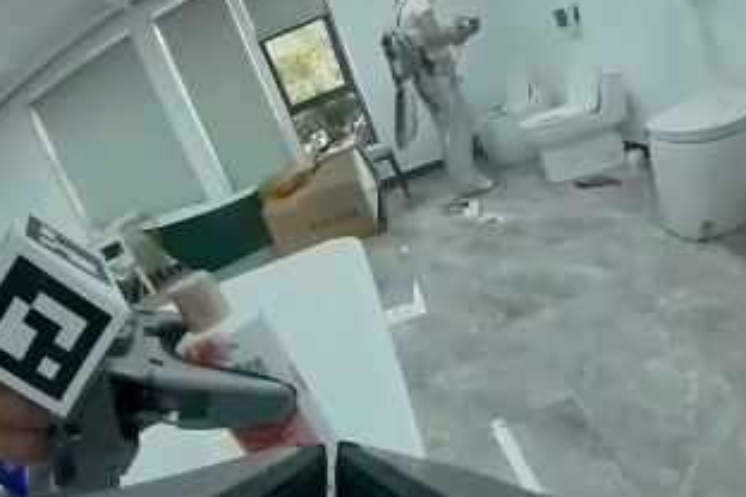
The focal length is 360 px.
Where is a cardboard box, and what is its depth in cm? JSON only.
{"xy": [338, 201], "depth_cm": 253.4}
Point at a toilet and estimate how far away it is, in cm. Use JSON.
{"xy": [577, 139], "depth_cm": 210.8}
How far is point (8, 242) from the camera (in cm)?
12.4
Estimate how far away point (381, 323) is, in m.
0.586
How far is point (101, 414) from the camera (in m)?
0.160
